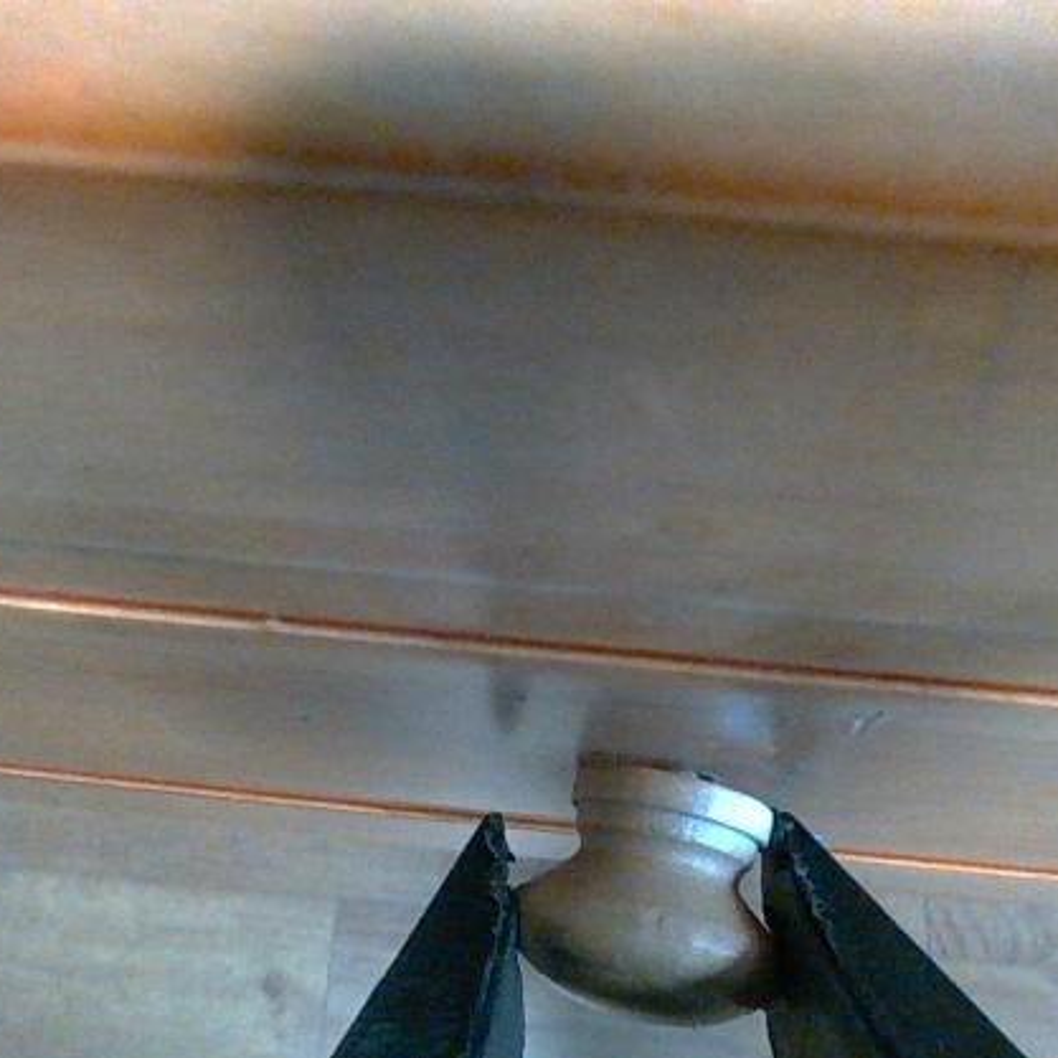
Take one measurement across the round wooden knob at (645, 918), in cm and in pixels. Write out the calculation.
Real span: about 2.1 cm
Opposite edges: (645, 764), (645, 1018)
Span in pixels = 1018 - 764 = 254 px
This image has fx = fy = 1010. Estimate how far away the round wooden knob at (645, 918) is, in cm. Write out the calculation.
Depth = focal length * real span / span in pixels = 1010 * 2.1 / 254 = 8.4 cm
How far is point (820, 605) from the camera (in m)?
0.061
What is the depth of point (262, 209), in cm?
3.7
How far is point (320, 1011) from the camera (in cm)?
39.3
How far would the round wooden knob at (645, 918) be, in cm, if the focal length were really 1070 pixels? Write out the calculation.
Depth = focal length * real span / span in pixels = 1070 * 2.1 / 254 = 8.8 cm
